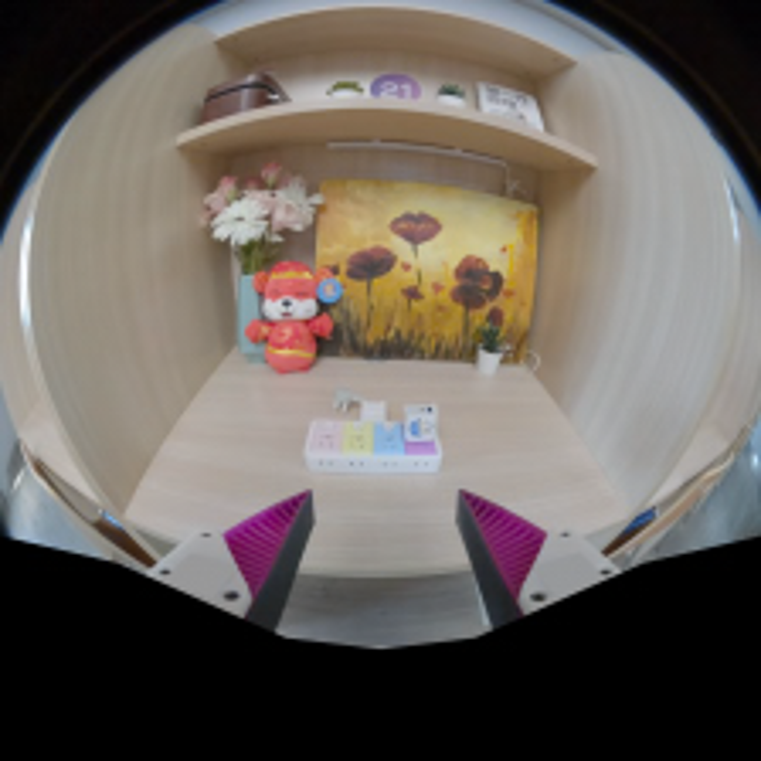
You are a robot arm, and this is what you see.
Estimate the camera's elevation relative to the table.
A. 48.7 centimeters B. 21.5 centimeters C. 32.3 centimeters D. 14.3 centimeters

C

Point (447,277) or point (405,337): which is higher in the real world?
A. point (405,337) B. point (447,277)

B

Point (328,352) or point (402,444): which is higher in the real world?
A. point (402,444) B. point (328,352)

A

